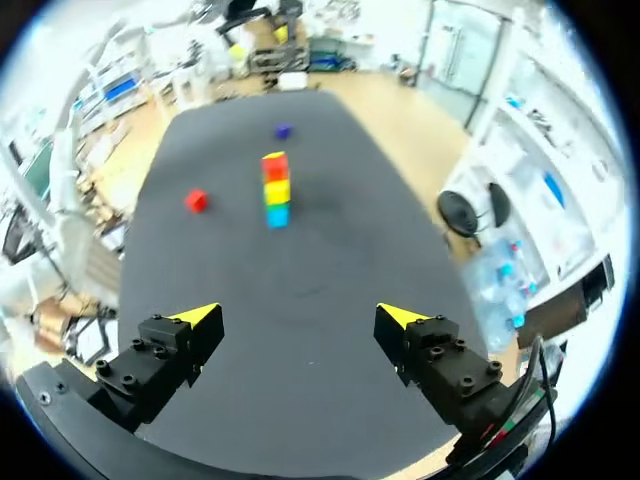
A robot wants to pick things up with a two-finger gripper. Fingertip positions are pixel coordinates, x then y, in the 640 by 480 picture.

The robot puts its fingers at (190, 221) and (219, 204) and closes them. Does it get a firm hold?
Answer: No

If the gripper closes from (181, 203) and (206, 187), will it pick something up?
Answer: No

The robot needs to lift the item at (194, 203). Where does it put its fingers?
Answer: [[187, 216], [210, 193]]

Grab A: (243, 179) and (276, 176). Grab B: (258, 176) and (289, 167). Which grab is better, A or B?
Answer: B

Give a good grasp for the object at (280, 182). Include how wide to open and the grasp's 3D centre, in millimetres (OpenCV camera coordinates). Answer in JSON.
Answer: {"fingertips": [[259, 180], [293, 179]], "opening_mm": 55, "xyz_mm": [-49, -86, 330]}

